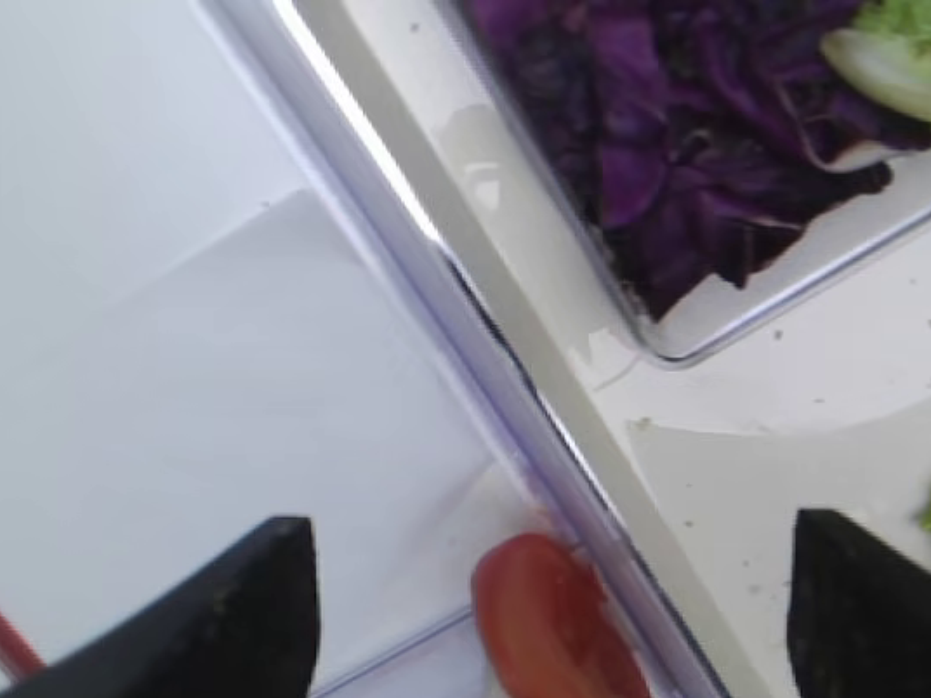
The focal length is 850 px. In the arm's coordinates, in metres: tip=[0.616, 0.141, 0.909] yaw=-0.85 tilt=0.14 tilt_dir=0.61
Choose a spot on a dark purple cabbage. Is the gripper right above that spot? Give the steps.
Dark purple cabbage: at (695, 122)
Going straight down, the gripper lands at: (541, 373)
Gap right in the picture ≈ 0.037 m
Gap up in the picture ≈ 0.066 m
Picture right, in the arm's axes = (cos(yaw), sin(yaw)) = (cos(-0.85), sin(-0.85)) = (0.660, -0.751)
Picture up, in the arm's axes = (-sin(yaw), cos(yaw)) = (0.751, 0.660)
Move = gap right × picture right + gap up × picture up = 0.037 × (0.660, -0.751) + 0.066 × (0.751, 0.660) = (0.074, 0.016) m
Target = tip + move = (0.616, 0.141) + (0.074, 0.016) = (0.690, 0.157) m
Distance to move = √(0.074² + 0.016²) = 0.076 m
Lined up (within 0.02 m)? 0.076 ≥ 0.02, so no
